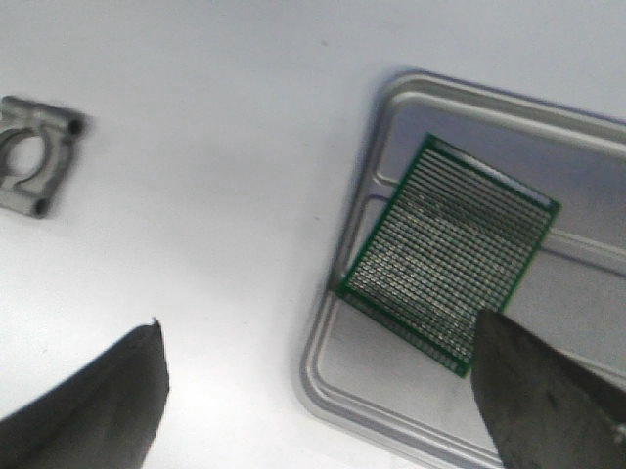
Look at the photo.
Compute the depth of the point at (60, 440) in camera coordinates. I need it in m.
~0.071 metres
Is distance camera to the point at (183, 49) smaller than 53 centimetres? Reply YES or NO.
YES
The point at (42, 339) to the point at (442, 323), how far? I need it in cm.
~17.5 centimetres
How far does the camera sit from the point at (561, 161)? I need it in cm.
~20.1 centimetres
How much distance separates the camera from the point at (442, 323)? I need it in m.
~0.195 metres
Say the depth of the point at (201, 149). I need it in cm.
~22.3 centimetres
